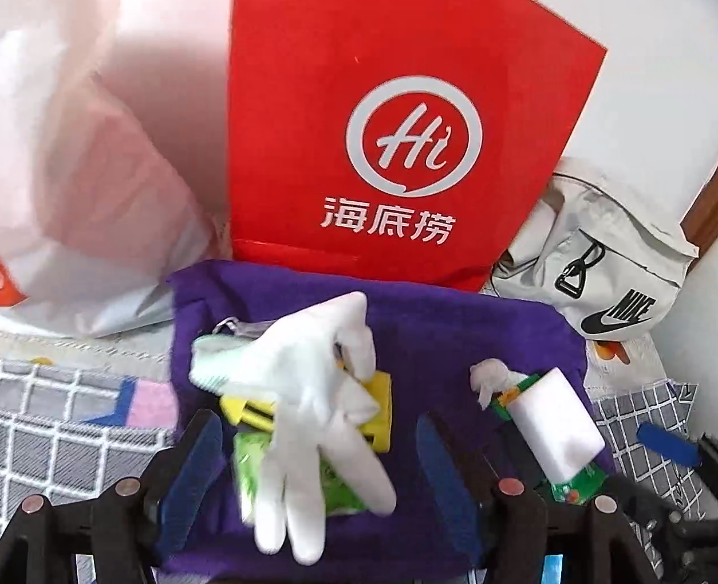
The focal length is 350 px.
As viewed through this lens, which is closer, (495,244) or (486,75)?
(486,75)

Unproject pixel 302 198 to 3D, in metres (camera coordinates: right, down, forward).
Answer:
(-0.037, -0.063, 0.229)

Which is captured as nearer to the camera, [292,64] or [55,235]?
[55,235]

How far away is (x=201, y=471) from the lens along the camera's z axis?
0.08 m

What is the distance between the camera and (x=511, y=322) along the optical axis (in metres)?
0.31

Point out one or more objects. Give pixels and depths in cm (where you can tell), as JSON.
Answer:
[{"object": "yellow sponge", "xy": [383, 397], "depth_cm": 21.6}, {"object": "purple cloth", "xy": [468, 329], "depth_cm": 30.8}, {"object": "grey checked bedcover", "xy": [10, 444]}, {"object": "green packet", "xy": [251, 464], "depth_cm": 16.9}]

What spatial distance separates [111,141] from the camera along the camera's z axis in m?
0.14

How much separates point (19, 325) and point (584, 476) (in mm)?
490

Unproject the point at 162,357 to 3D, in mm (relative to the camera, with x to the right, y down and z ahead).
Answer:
(-145, 47, 230)

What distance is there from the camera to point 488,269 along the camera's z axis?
0.30 metres

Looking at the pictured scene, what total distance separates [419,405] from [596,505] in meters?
0.20

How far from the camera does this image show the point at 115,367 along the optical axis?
21.0 cm

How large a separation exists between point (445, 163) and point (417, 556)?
25.2 cm

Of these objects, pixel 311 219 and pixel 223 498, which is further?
pixel 311 219

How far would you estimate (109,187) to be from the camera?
149 millimetres

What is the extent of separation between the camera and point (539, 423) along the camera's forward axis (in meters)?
0.23

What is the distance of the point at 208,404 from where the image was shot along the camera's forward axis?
18.7 cm

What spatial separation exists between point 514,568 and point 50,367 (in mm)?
302
